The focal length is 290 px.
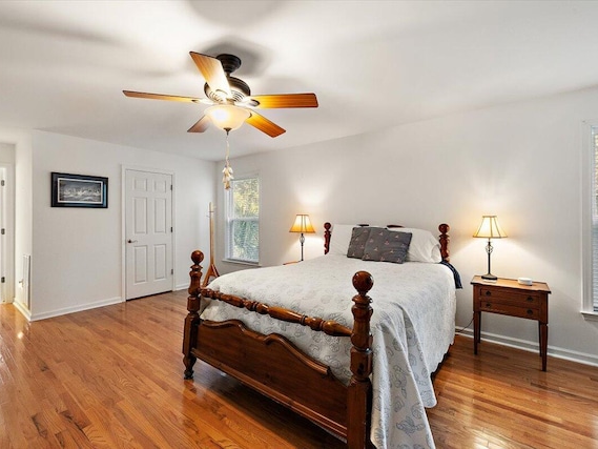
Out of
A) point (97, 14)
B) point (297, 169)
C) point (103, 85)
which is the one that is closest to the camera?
point (97, 14)

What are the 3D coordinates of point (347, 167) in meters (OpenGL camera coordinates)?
(0.63, 0.76, -3.92)

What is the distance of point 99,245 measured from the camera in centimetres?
397

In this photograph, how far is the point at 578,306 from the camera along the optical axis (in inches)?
103

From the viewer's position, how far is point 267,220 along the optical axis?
4.76m

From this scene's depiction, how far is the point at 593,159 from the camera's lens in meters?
2.57

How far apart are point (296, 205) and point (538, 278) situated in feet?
9.46

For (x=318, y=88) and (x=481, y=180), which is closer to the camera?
(x=318, y=88)

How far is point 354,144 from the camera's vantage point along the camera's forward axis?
3848mm

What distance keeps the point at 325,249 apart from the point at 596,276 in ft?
8.38

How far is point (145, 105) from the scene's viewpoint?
9.19 feet

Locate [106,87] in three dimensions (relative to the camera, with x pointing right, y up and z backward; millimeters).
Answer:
(-1626, 1152, -2401)

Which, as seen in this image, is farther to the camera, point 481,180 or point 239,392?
point 481,180

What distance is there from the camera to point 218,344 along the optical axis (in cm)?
205

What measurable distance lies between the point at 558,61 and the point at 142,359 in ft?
13.0

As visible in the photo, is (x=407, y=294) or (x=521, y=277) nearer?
(x=407, y=294)

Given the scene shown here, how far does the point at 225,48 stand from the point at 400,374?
84.6 inches

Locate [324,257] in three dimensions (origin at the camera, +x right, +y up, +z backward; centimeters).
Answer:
(28, -37, -335)

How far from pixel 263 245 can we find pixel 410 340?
3.44 metres

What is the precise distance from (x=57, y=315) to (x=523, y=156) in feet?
17.9

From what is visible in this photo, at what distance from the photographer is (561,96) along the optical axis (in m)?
2.66

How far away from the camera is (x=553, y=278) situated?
271 centimetres

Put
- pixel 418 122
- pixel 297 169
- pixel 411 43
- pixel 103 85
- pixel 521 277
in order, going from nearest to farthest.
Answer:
1. pixel 411 43
2. pixel 103 85
3. pixel 521 277
4. pixel 418 122
5. pixel 297 169
